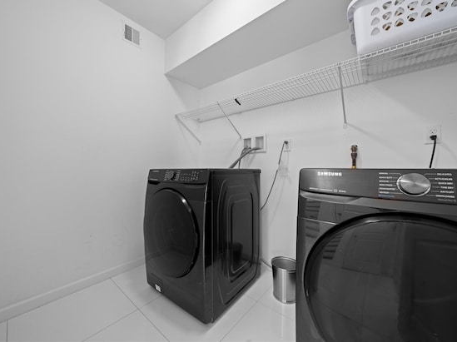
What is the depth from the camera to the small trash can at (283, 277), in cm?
125.3
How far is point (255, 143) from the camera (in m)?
1.76
